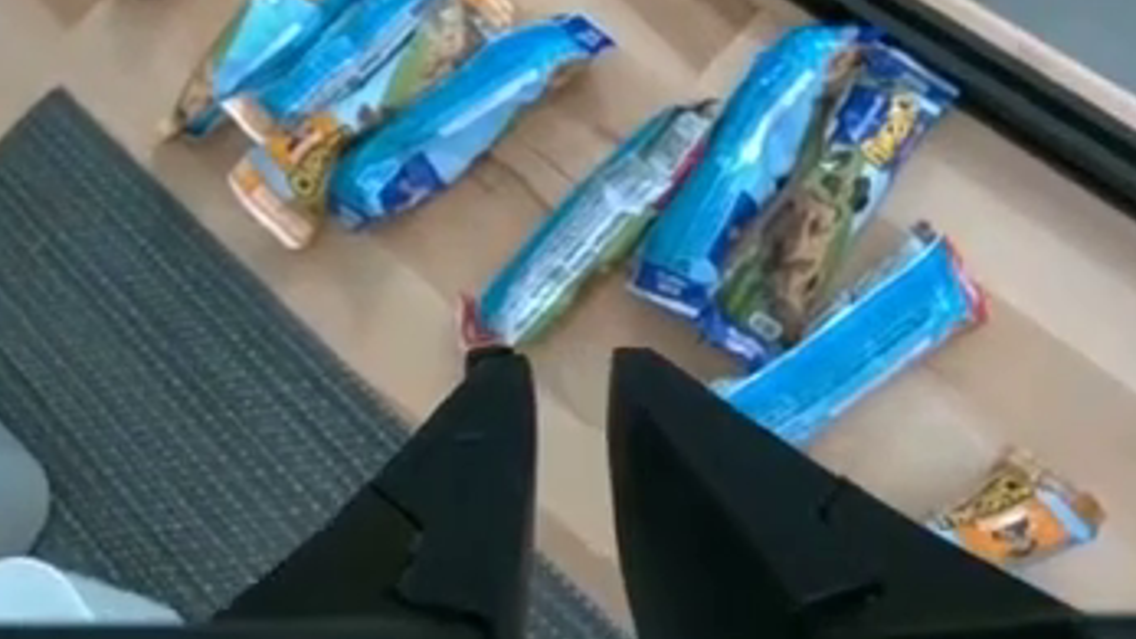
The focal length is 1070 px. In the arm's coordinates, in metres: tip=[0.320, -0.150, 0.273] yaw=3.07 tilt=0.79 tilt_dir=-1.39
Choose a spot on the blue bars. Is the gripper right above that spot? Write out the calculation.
Blue bars: at (476, 119)
Where the gripper would land: (721, 597)
Error right in the image ≈ -0.079 m
Error up in the image ≈ 0.176 m
Image right, in the arm's axes = (cos(yaw), sin(yaw)) = (cos(3.07), sin(3.07)) = (-0.997, 0.072)
Image up, in the arm's axes = (-sin(yaw), cos(yaw)) = (-0.072, -0.997)
Move = error right × image right + error up × image up = -0.079 × (-0.997, 0.072) + 0.176 × (-0.072, -0.997) = (0.066, -0.181) m
Target = tip + move = (0.320, -0.150) + (0.066, -0.181) = (0.386, -0.331) m
Length of the move = √(0.066² + (-0.181)²) = 0.193 m
Lined up (within 0.02 m)? 0.193 ≥ 0.02, so no
